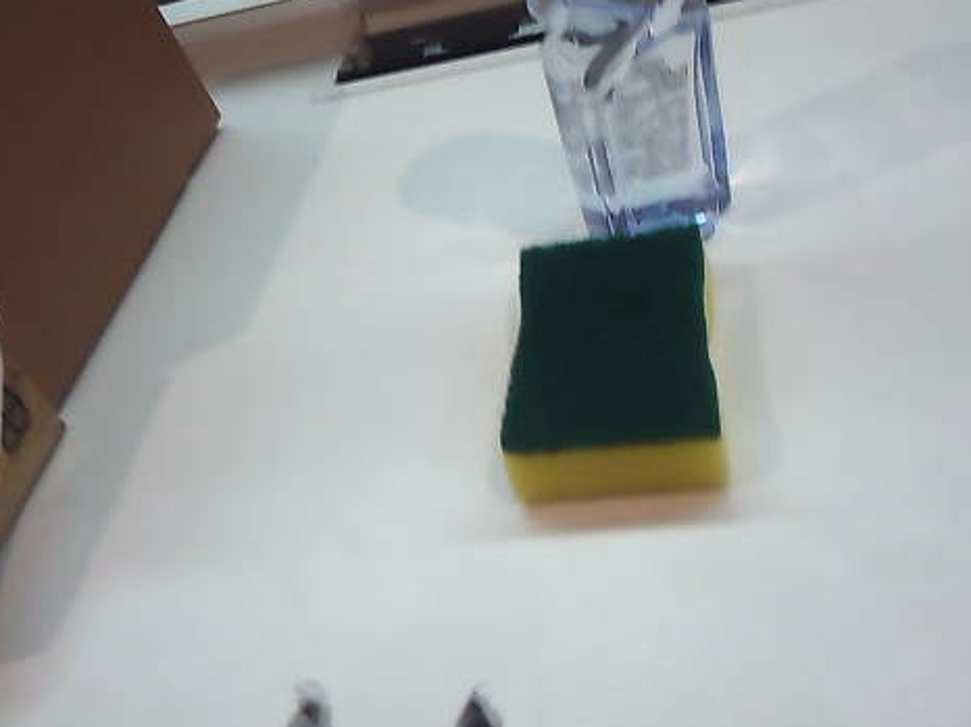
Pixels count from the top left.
**please estimate depth for the bottle @ (621, 30)
A. 0.321 metres
B. 0.549 metres**
A

**how far away is the sponge @ (615, 365) from the camera in this shot
A. 0.312 metres
B. 0.493 metres**
A

**How wide does the hand have to open to take the sponge @ (615, 365)?
A. 0.098 metres
B. 0.044 metres
C. 0.066 metres
D. 0.029 metres**
C

